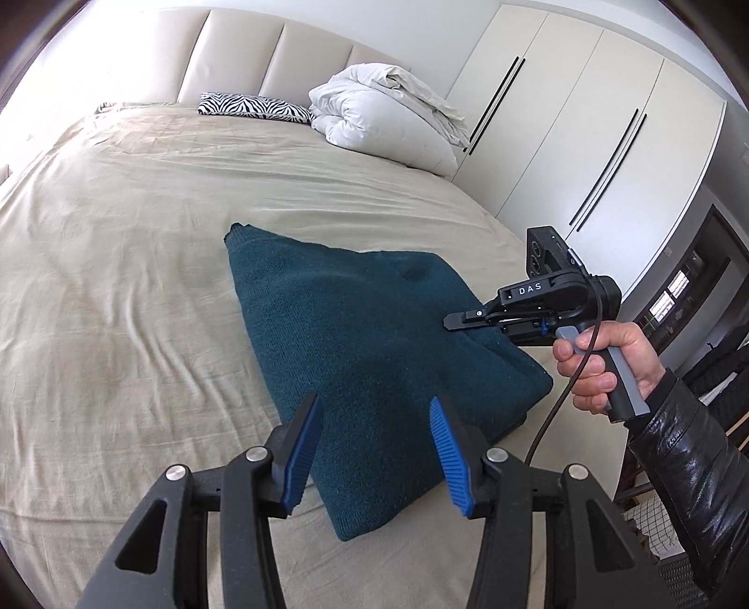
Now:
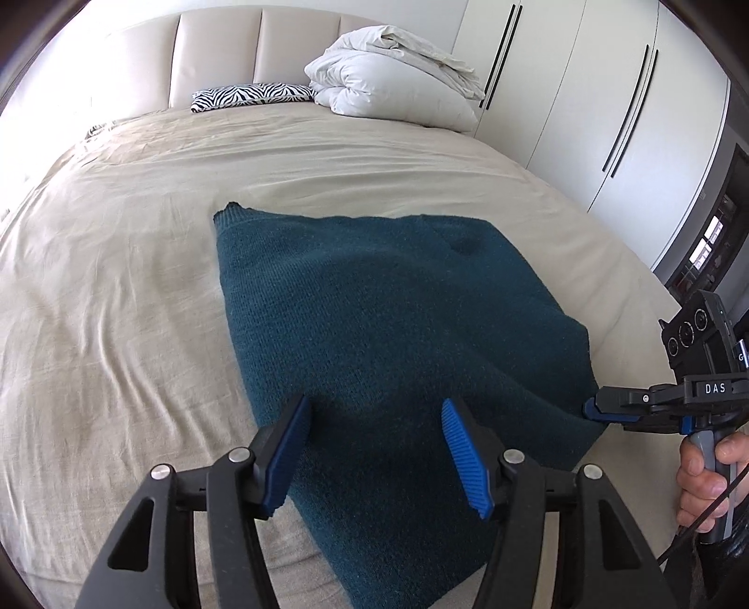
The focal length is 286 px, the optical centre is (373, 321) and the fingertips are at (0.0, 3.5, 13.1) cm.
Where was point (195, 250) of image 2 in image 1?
[213, 257]
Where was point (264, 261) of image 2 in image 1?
[269, 274]
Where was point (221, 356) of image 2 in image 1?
[238, 343]
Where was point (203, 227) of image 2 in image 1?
[219, 239]
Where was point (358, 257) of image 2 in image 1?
[338, 280]
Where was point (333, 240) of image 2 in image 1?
[318, 263]
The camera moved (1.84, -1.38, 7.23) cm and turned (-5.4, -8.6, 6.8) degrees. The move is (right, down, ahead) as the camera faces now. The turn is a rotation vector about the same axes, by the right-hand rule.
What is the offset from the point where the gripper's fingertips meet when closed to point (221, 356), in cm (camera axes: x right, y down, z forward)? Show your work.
Same point in image 1: (238, 343)
Lens distortion: large, but it has little effect on this depth
Without the rotation = (238, 343) rotated by (5.4, 8.6, -6.8) degrees = (290, 328)
Shift in x = 290 - 221 = 69 px
Pixels from centre = 290 - 373 = -83 px
Depth = (focal length * move right - pixels from centre * move ahead) / shift = (286 * 1.84 - (-83) * 7.23) / 69 = (526.24 - (-600.09)) / 69 = 1126.33 / 69 = 16.3 cm
Right of the camera ≈ -9.6 cm
Down from the camera ≈ 2.3 cm
Offset = (right, down, depth) - fingertips = (-9.6, 2.3, 16.3) - (0.0, 3.5, 13.1) = (-9.6, -1.2, 3.2) cm
If I closed now, would that point be between the fingertips? no
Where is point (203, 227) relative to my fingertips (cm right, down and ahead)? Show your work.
Same point in image 1: (219, 239)
Lens distortion: large, but it has little effect on this depth
Without the rotation = (219, 239) rotated by (5.4, 8.6, -6.8) degrees = (258, 232)
Shift in x = 258 - 203 = 55 px
Pixels from centre = 258 - 373 = -115 px
Depth = (focal length * move right - pixels from centre * move ahead) / shift = (286 * 1.84 - (-115) * 7.23) / 55 = (526.24 - (-831.45)) / 55 = 1357.69 / 55 = 24.7 cm
Right of the camera ≈ -17.5 cm
Down from the camera ≈ -9.6 cm
Offset = (right, down, depth) - fingertips = (-17.5, -9.6, 24.7) - (0.0, 3.5, 13.1) = (-17.5, -13.1, 11.6) cm
If I closed now, would that point be between the fingertips? no
